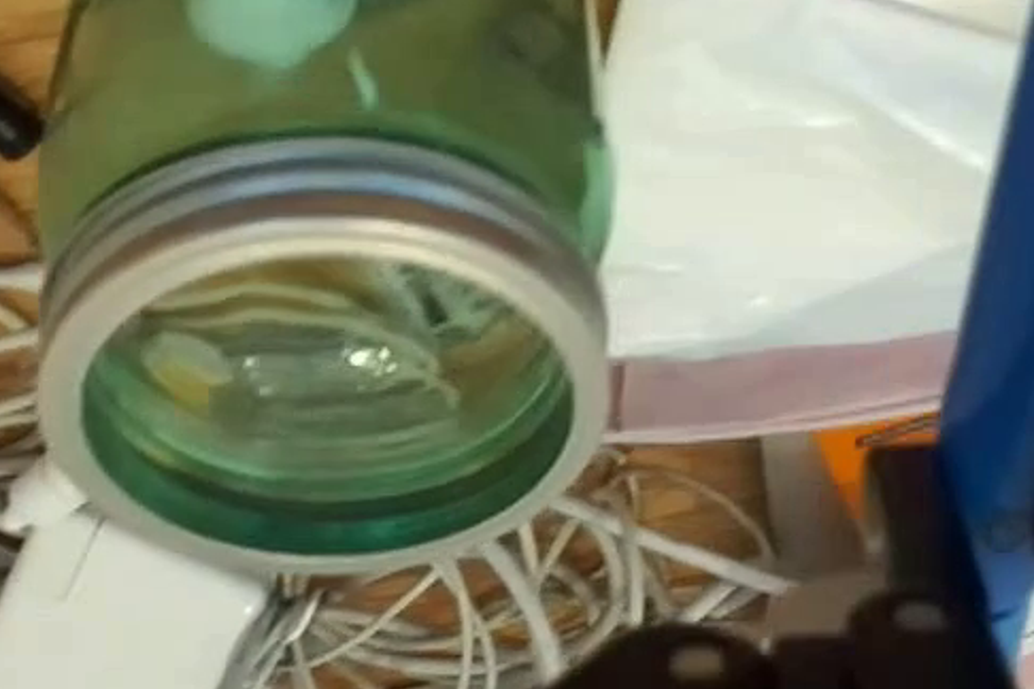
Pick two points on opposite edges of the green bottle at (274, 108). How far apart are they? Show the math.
Physical size ~ 8.5 cm
Opposite edges: (52, 108), (592, 108)
Apparent size = 592 - 52 = 540 px
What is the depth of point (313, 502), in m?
0.275
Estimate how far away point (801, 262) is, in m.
0.434
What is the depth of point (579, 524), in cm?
50.2
